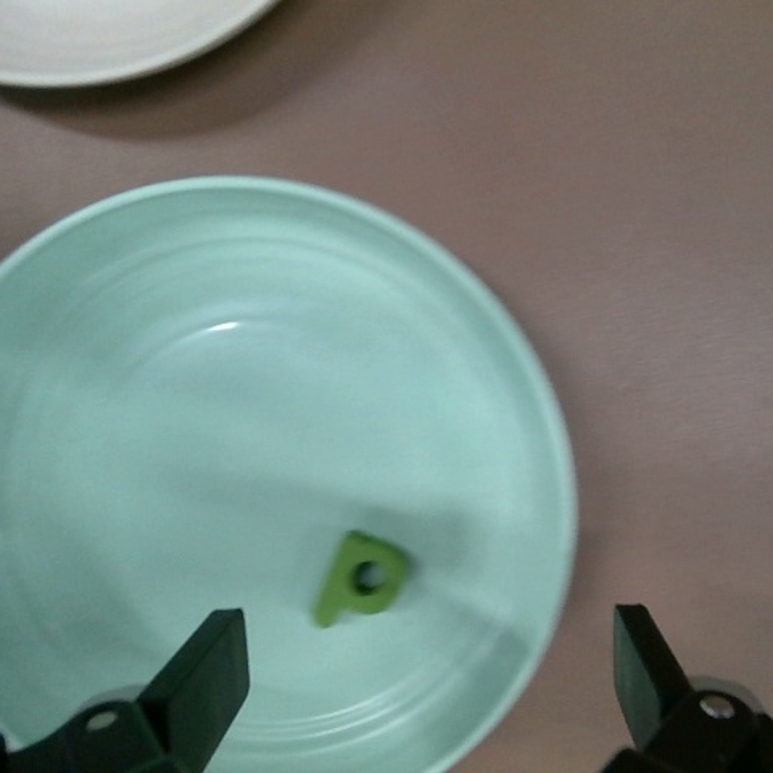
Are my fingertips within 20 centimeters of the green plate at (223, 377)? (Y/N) Y
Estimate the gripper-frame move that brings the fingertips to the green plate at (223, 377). 7.0 centimeters to the left, then 5.9 centimeters up, then 4.6 centimeters forward
